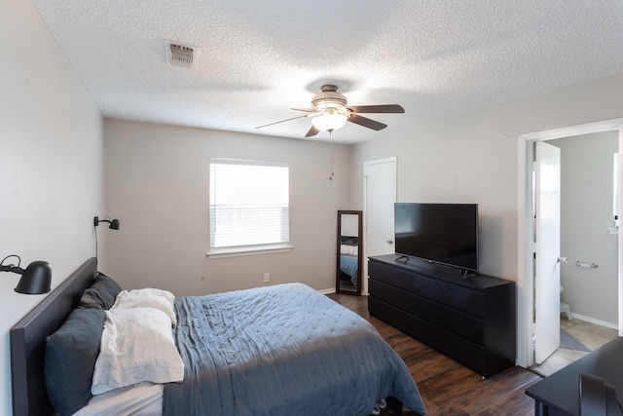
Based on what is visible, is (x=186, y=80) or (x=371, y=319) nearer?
(x=186, y=80)

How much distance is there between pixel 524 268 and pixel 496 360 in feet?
2.82

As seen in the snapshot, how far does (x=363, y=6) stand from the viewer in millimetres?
1468

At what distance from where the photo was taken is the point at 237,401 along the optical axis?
1.62 metres

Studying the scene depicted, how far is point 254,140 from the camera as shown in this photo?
427 cm

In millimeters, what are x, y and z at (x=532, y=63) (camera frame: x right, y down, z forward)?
(1541, -1002, 2066)

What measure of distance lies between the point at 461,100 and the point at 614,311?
3140mm

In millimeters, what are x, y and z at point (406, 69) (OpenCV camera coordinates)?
(692, -1008, 2166)

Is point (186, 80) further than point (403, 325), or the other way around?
point (403, 325)

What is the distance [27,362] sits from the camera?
120 cm

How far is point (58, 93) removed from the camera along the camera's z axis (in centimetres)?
180

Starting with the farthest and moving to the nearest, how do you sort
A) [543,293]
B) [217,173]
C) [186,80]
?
1. [217,173]
2. [543,293]
3. [186,80]

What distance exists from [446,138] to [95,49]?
332cm

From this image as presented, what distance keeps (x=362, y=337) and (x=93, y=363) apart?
62.6 inches

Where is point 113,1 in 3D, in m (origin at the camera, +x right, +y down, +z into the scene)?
(-0.96, -1.00, 1.44)

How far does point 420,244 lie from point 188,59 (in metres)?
2.86

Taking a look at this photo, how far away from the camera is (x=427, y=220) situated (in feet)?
10.8

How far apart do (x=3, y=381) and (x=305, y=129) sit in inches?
137

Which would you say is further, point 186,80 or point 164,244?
point 164,244

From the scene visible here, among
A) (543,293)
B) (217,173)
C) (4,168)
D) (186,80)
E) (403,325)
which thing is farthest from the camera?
(217,173)

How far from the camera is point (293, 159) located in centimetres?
457

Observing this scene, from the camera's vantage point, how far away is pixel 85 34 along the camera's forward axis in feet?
5.66

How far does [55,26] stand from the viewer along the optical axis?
5.37 feet
